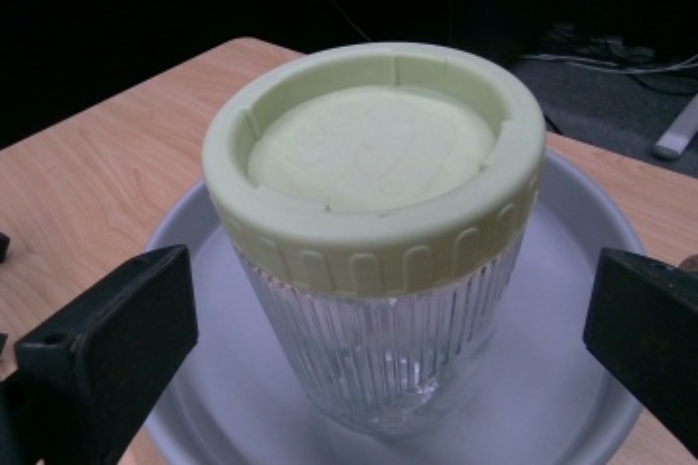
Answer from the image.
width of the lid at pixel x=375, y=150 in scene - 7 cm.
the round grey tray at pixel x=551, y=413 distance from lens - 18 cm.
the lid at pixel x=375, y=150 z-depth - 10 cm.
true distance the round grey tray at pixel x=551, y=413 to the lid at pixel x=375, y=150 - 15 cm.
